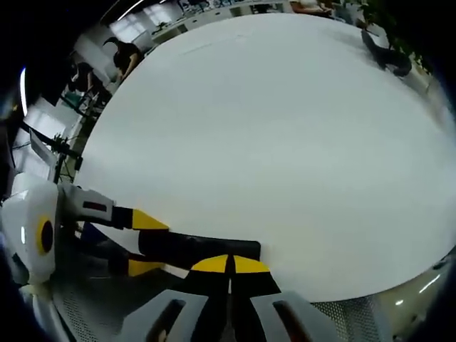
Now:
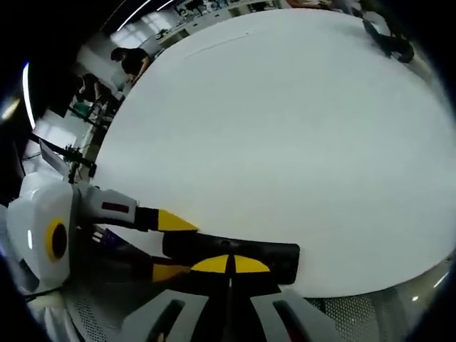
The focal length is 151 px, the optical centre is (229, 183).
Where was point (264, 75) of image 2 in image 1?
[250, 81]
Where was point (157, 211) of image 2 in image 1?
[131, 210]
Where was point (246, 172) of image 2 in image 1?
[219, 177]
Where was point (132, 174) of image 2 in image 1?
[116, 170]
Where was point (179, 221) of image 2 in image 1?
[152, 220]
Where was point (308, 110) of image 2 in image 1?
[288, 120]
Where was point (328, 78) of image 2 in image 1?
[315, 87]
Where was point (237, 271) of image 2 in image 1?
on the gripper
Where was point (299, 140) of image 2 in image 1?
[274, 149]
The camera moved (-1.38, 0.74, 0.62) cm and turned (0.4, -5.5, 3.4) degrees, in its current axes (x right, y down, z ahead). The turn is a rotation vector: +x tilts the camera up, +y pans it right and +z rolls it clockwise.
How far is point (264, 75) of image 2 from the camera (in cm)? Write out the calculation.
In image 1: (250, 81)
Lens distortion: too large to triangulate
Depth by eye ≈ 19.4 cm
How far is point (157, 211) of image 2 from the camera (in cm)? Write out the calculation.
In image 1: (131, 210)
Lens distortion: too large to triangulate
Depth by eye ≈ 13.2 cm
